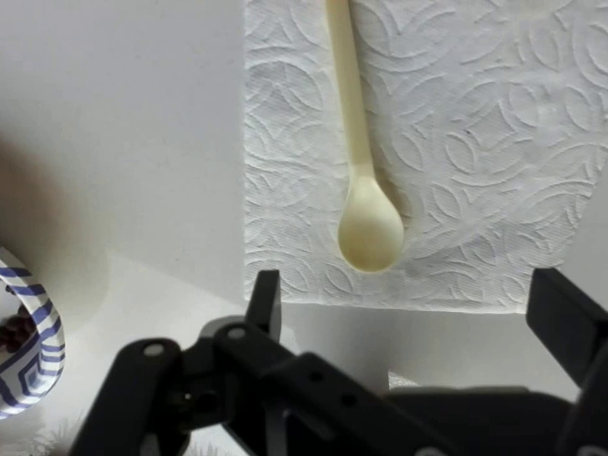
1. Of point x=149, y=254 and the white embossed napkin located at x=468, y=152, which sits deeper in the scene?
point x=149, y=254
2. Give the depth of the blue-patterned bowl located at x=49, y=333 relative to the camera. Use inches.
approximately 9.9 in
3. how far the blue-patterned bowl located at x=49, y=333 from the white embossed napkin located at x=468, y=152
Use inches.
approximately 9.3 in
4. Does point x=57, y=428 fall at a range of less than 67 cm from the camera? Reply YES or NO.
YES
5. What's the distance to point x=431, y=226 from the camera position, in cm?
approximately 25.4 cm
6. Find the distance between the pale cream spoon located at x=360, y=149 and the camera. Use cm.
approximately 22.4 cm
